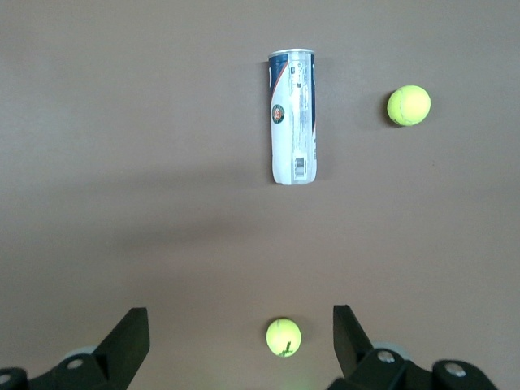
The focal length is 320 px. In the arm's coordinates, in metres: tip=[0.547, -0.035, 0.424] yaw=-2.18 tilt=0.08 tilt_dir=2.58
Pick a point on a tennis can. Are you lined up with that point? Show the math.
Tennis can: at (292, 129)
Spot straight below the gripper: (252, 182)
Error right in the image ≈ 0.067 m
Error up in the image ≈ 0.095 m
Image right, in the arm's axes = (cos(yaw), sin(yaw)) = (cos(-2.18), sin(-2.18)) = (-0.572, -0.820)
Image up, in the arm's axes = (-sin(yaw), cos(yaw)) = (0.820, -0.572)
Move = error right × image right + error up × image up = 0.067 × (-0.572, -0.820) + 0.095 × (0.820, -0.572) = (0.040, -0.109) m
Goal = tip + move = (0.547, -0.035) + (0.040, -0.109) = (0.587, -0.144) m
Distance to move = √(0.040² + (-0.109)²) = 0.116 m
Lined up (within 0.02 m)? 0.116 ≥ 0.02, so no
